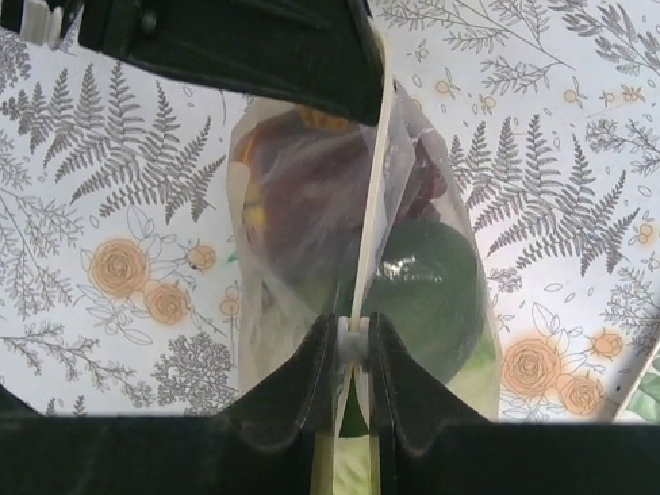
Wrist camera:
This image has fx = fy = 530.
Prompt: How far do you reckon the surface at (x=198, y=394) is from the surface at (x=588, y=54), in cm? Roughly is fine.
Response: approx. 36 cm

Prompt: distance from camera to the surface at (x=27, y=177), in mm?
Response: approx. 373 mm

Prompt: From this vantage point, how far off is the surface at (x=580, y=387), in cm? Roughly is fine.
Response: approx. 36 cm

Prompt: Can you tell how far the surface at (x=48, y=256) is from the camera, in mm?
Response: approx. 372 mm

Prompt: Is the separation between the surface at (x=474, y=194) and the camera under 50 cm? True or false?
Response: true

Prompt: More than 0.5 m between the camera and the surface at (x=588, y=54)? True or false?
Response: false

